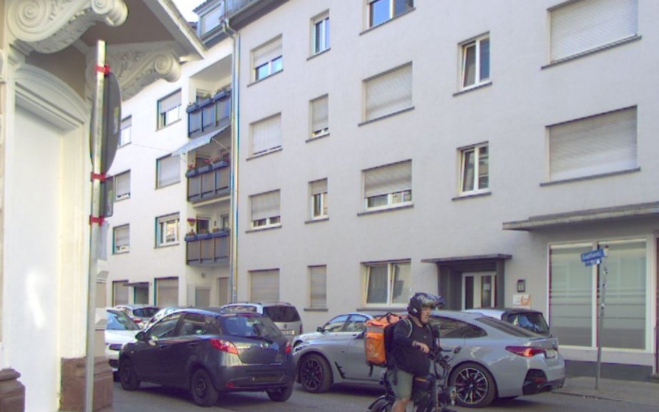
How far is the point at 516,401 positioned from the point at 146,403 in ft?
18.2

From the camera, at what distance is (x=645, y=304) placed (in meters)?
15.4

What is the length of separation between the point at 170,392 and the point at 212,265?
819 inches

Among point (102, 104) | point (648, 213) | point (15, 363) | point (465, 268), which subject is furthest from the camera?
point (465, 268)

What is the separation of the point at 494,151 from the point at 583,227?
10.3 ft

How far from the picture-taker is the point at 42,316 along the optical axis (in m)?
7.15

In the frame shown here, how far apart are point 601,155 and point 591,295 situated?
9.88ft

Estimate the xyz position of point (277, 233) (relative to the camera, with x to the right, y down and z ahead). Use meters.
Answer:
(-1.96, 0.97, 25.76)

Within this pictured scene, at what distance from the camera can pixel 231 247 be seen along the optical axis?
27937 millimetres

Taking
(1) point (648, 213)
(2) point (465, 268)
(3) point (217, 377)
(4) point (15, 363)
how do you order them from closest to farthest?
(4) point (15, 363), (3) point (217, 377), (1) point (648, 213), (2) point (465, 268)

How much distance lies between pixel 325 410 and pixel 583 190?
9.37m

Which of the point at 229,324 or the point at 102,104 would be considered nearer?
the point at 102,104

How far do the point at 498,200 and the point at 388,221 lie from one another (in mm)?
3842

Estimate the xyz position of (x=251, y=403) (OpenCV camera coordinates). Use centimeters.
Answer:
(-119, 289, 1045)

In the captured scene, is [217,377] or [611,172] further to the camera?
[611,172]

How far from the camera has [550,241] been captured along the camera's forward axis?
17.4 metres

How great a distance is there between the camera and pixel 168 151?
101 feet

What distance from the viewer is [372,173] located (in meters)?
22.4

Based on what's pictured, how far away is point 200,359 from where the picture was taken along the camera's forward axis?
1038 centimetres

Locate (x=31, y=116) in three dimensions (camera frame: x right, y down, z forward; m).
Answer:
(-3.06, -0.88, 7.12)

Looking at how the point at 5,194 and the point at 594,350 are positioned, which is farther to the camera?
the point at 594,350

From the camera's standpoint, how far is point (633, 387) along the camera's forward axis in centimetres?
1350

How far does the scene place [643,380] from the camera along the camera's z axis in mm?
14705
